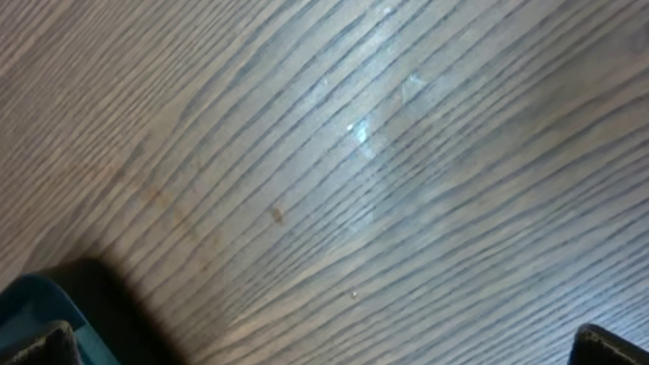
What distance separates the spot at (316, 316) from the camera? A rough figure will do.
30 cm

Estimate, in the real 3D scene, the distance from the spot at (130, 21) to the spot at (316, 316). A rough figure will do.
20 cm

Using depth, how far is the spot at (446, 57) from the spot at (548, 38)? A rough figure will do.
5 cm

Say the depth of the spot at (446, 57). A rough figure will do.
25 cm

